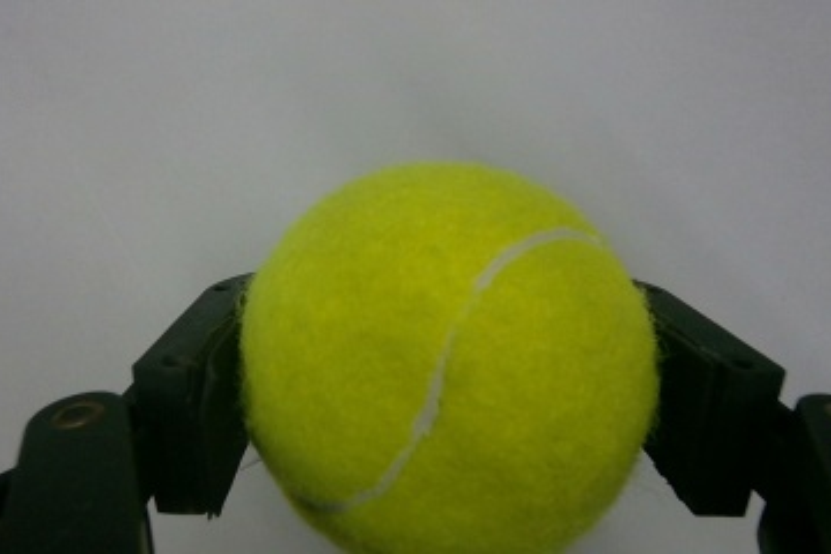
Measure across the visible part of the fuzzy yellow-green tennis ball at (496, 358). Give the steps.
Actual size ≈ 6.0 cm
Edge pixels: (243, 358), (654, 358)
Size in the image = 654 − 243 = 411 px
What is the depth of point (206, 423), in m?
0.069
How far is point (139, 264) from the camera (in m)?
0.140
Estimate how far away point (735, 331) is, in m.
0.137
